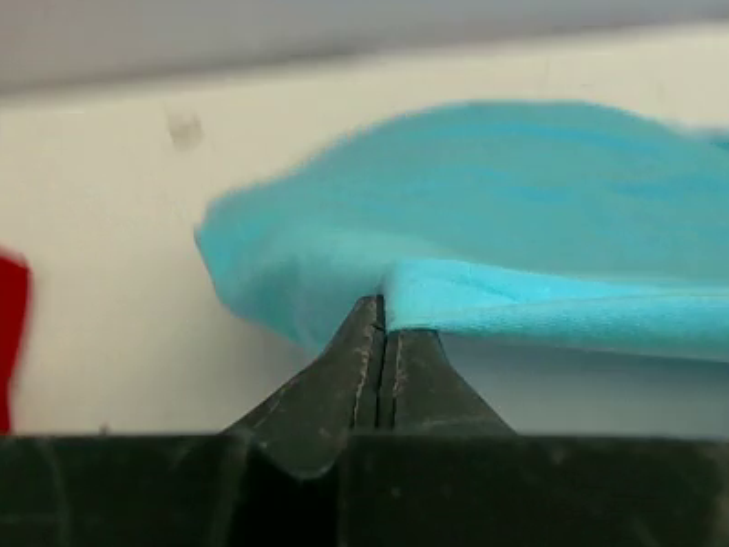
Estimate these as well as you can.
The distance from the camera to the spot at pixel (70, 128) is 55.3 cm.
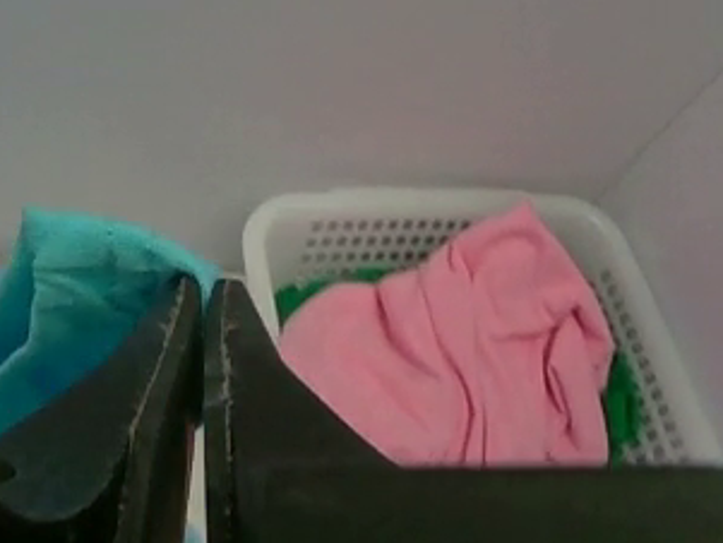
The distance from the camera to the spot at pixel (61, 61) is 44.9 cm.
